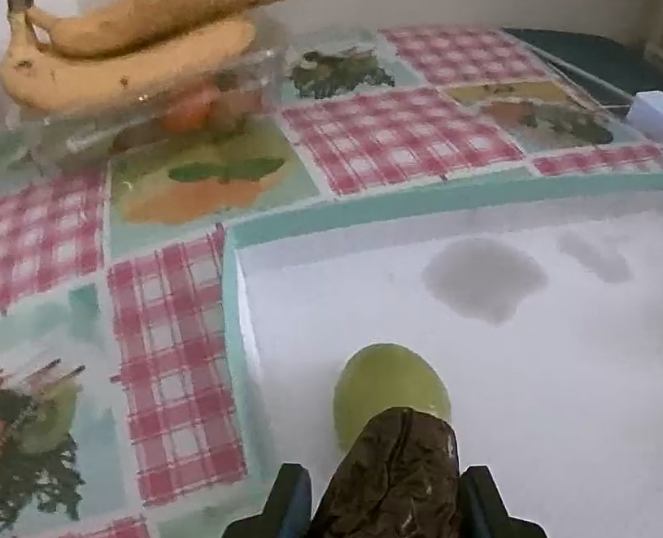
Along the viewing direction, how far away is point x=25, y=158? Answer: 0.339 m
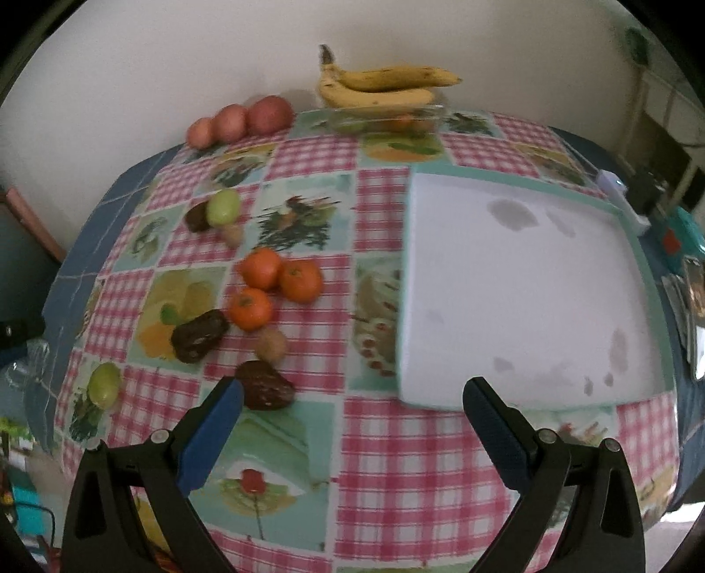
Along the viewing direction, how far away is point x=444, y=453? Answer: 0.159 m
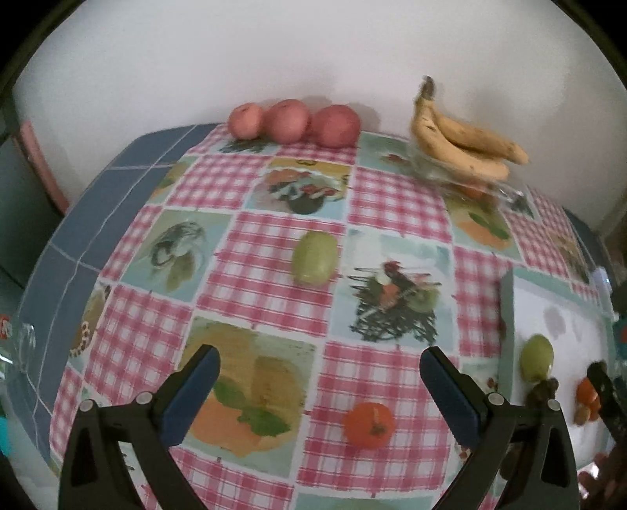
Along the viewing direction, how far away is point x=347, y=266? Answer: 0.235 m
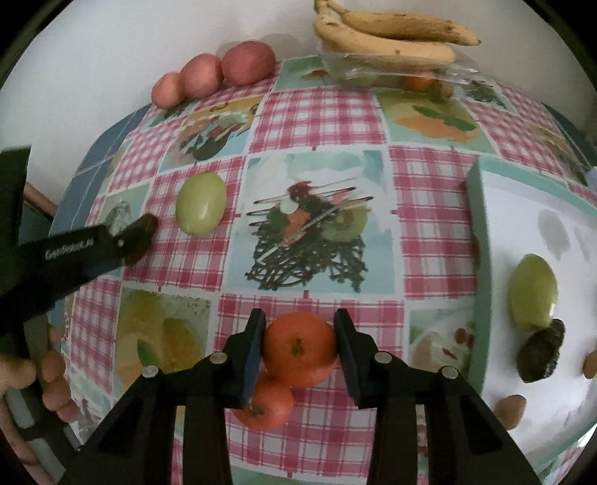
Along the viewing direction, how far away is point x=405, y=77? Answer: 0.179 m
